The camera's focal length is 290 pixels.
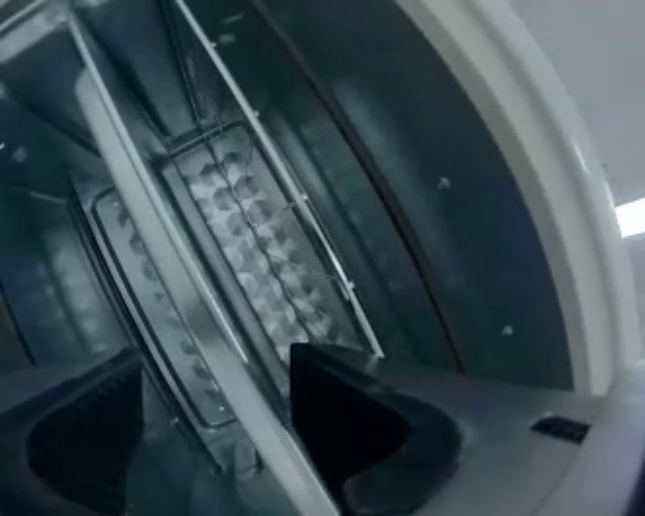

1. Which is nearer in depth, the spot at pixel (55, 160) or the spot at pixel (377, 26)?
The spot at pixel (377, 26)
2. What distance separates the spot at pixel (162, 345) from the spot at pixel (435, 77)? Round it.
About 31 cm
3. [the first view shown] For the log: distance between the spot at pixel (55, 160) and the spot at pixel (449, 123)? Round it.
About 25 cm
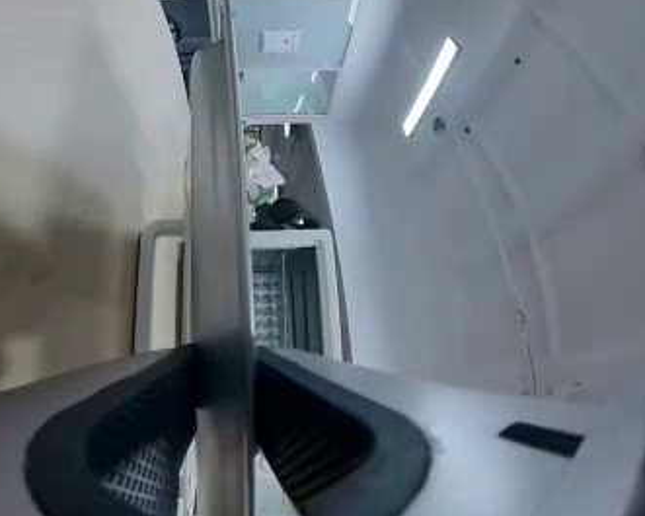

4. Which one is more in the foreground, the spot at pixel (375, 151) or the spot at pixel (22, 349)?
The spot at pixel (22, 349)
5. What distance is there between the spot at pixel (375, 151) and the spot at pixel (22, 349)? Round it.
About 487 cm
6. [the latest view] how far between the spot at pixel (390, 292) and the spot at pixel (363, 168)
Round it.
About 180 cm
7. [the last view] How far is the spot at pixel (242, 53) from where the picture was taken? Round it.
About 311 cm
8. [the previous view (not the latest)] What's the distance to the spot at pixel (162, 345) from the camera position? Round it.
About 27 cm
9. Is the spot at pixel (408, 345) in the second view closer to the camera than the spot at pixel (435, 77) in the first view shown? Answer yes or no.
No
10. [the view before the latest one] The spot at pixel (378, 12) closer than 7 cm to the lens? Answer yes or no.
No
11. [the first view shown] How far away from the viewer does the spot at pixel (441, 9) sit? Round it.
About 7 cm
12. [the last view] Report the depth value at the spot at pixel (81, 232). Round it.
About 14 cm
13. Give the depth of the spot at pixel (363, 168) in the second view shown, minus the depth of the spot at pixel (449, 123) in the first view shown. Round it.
426 cm
